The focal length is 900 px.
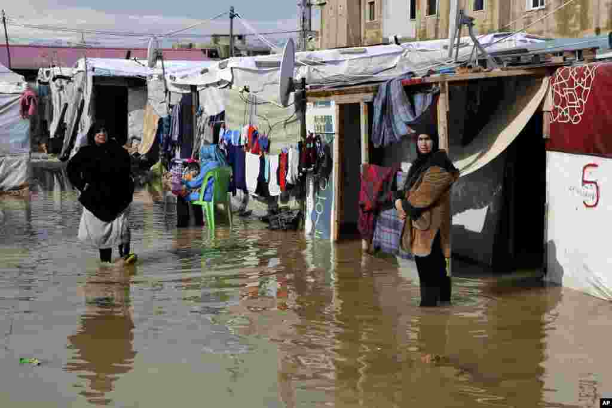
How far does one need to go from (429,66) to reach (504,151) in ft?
7.76

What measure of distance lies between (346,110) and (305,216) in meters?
1.61

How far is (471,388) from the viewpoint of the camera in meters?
5.24

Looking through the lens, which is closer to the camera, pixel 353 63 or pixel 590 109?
pixel 590 109

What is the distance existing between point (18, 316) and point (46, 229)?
217 inches

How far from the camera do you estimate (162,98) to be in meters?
20.5

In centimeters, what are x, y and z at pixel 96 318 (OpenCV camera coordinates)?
(-167, 91, 714)

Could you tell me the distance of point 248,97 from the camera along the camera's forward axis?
13734mm

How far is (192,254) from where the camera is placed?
34.3 feet

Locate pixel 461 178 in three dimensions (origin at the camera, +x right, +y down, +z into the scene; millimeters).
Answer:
(1714, -284, 9914)

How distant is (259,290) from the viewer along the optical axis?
8320 millimetres

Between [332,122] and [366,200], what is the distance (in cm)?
150

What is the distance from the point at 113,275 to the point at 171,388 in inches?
157

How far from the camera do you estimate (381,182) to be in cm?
984

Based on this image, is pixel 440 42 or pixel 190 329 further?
pixel 440 42

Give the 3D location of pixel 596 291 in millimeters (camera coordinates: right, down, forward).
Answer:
(2477, 745, 7660)

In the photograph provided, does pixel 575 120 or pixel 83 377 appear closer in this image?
pixel 83 377

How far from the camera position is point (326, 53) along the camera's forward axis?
44.4 feet

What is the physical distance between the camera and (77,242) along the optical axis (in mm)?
11305

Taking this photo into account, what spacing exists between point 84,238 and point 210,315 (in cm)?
294

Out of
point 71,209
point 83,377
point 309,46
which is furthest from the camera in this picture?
point 309,46

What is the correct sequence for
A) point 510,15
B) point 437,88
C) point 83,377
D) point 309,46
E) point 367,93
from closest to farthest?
point 83,377 → point 437,88 → point 367,93 → point 510,15 → point 309,46

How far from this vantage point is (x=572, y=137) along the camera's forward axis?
785cm
